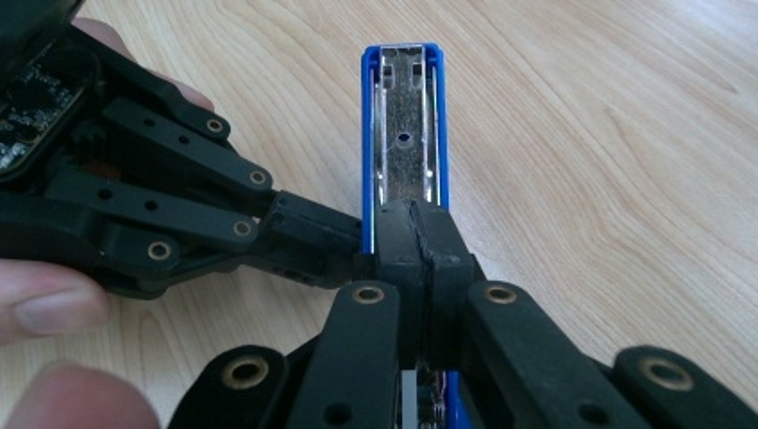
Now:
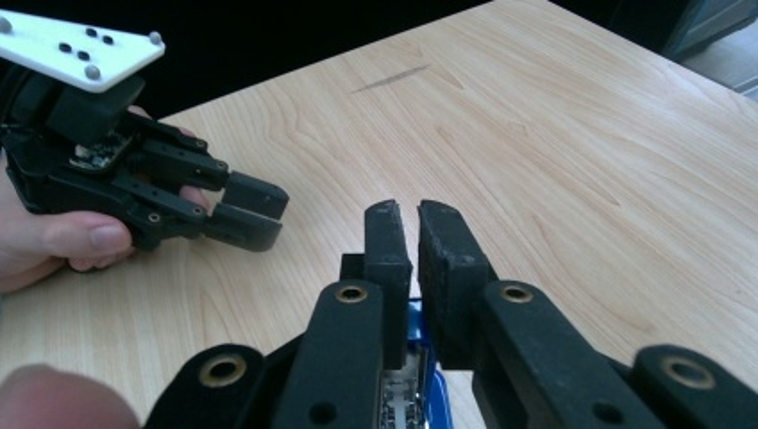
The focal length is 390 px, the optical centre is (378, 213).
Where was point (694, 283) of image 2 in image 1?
out of view
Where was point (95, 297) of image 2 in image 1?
out of view
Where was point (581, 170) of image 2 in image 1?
[676, 44]
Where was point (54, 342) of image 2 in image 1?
out of view
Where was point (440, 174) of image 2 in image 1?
[467, 51]
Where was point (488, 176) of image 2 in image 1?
[537, 53]
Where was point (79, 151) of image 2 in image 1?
out of view
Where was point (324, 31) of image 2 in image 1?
out of view
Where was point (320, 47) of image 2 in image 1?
out of view
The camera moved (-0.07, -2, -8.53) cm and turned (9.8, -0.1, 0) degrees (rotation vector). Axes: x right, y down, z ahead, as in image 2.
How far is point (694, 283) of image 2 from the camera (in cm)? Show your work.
Match in image 1: out of view, so can't triangulate
Depth by eye ~ 24.0 cm
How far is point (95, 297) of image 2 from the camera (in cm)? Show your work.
Match in image 1: out of view, so can't triangulate
Depth by eye ~ 26.4 cm
